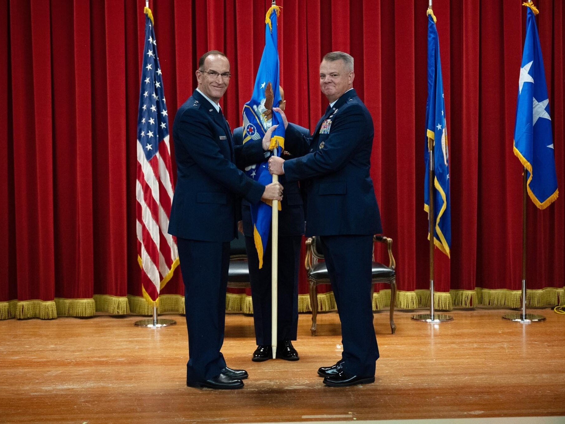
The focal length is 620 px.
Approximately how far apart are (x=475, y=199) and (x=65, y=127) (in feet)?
12.0

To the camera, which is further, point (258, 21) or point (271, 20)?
point (258, 21)

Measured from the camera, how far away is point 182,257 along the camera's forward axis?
329 centimetres

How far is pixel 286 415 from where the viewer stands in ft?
9.19

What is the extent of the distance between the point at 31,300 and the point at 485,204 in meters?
4.08

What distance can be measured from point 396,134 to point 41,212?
3158 mm

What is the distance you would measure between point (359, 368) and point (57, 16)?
4043 millimetres

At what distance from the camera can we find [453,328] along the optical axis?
4.82 meters

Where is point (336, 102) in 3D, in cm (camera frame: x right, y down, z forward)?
(29, -59, 335)

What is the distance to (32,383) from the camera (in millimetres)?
3389

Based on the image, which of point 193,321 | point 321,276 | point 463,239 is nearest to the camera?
point 193,321

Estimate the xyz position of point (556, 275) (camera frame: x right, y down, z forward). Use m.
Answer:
(2.47, 0.57, 5.61)

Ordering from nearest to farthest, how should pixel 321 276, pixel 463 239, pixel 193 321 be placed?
pixel 193 321, pixel 321 276, pixel 463 239

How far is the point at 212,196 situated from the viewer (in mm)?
3218

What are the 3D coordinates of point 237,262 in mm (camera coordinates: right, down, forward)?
(-364, 401, 4984)

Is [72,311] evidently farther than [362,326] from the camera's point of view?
Yes

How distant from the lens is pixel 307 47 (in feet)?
18.0

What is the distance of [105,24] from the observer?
5.41 meters

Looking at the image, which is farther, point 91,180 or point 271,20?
point 91,180

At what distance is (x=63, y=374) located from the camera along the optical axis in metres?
3.58

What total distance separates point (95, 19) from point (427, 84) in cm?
299

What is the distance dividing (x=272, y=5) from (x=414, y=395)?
91.8 inches

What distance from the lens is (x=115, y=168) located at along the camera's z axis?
211 inches
